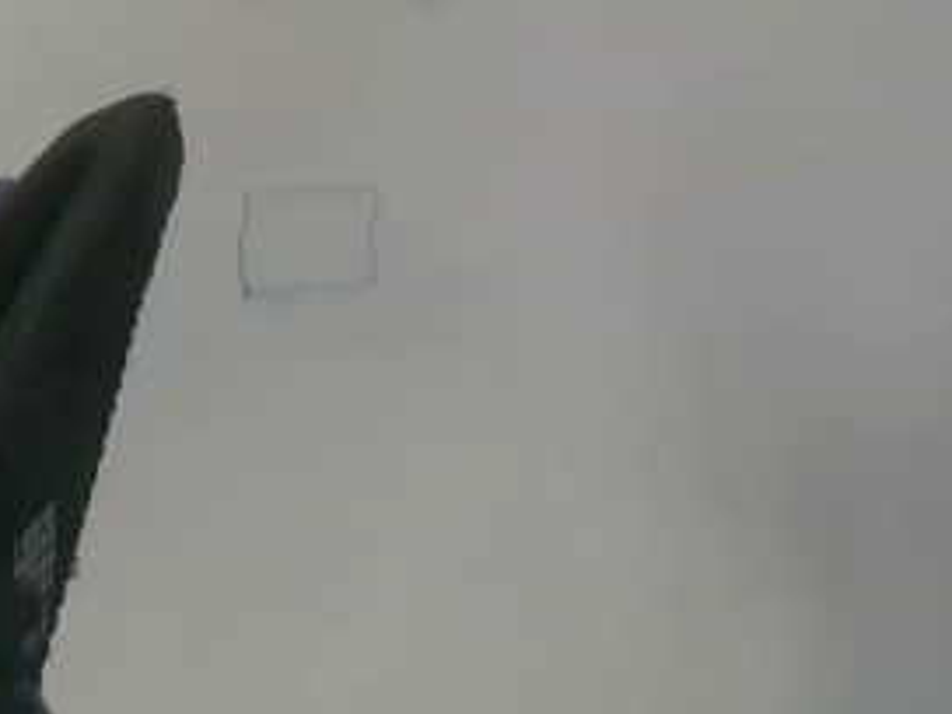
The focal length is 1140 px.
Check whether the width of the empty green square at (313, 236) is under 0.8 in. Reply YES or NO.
NO
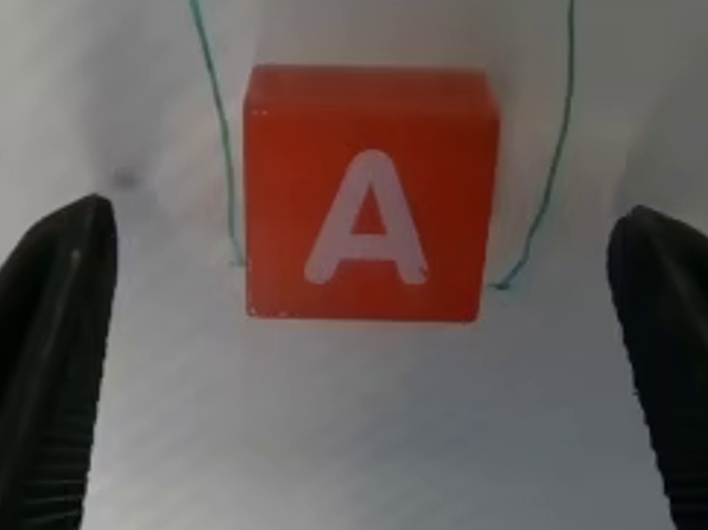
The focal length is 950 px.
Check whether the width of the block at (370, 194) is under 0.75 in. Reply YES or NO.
NO
